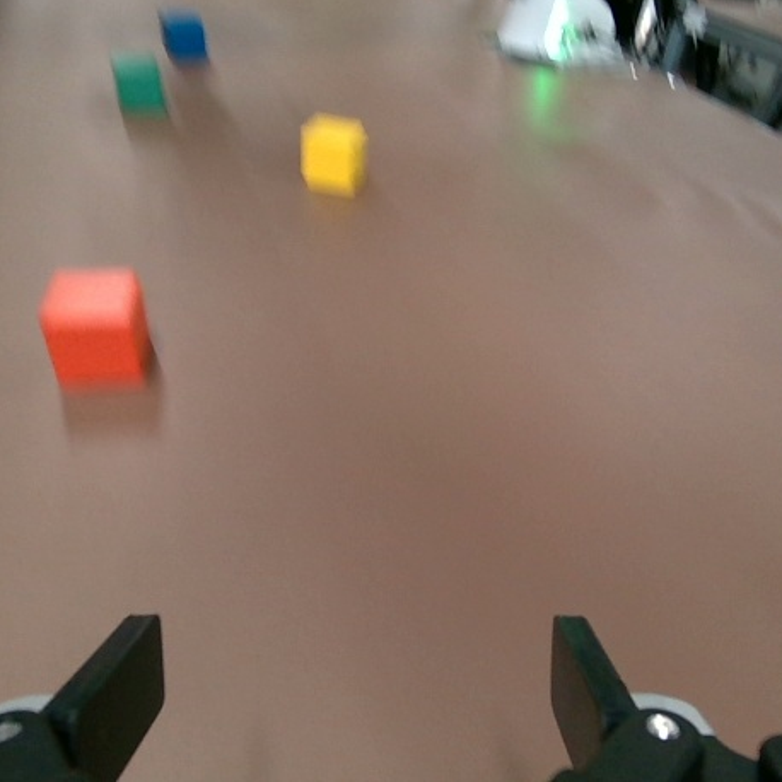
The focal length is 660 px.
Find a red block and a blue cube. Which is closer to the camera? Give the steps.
Red block: pixel (91, 311), depth ≈ 38.4 cm
Blue cube: pixel (181, 26), depth ≈ 94.5 cm
Compare the depths: 38.4 < 94.5
Closer: red block
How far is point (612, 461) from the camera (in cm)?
39.7
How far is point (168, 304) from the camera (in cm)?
48.4
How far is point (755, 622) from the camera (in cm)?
31.9
